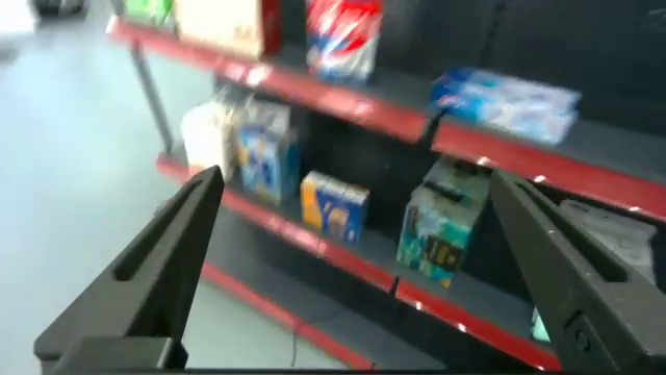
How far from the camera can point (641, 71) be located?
588 millimetres

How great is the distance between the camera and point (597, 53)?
605mm

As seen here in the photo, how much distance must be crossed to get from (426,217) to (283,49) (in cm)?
45.0

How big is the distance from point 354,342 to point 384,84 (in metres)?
0.734

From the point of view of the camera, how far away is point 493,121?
0.509 meters

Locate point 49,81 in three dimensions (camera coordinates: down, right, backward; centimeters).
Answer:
(-72.6, -188.2, -225.2)

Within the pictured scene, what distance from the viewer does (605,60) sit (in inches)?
23.79

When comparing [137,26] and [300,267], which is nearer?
[137,26]

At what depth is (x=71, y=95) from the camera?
2135mm

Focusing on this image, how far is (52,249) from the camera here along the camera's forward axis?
1.311 metres

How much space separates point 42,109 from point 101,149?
0.625 meters

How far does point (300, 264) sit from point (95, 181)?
3.700 feet

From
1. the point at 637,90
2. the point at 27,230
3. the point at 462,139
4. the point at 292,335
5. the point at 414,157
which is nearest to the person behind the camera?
the point at 462,139

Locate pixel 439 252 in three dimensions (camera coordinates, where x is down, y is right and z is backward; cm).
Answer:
(12.4, 21.6, -70.3)

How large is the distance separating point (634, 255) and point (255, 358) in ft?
3.216

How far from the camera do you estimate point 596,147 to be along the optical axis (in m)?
0.478

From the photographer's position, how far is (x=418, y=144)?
837 millimetres

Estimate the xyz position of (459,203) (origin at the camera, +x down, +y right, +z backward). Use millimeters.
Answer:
(23, 248, -680)

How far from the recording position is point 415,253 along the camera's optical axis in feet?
2.437

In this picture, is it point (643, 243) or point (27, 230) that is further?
point (27, 230)

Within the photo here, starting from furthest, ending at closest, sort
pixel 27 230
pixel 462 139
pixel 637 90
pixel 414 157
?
pixel 27 230, pixel 414 157, pixel 637 90, pixel 462 139

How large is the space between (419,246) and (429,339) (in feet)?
1.445
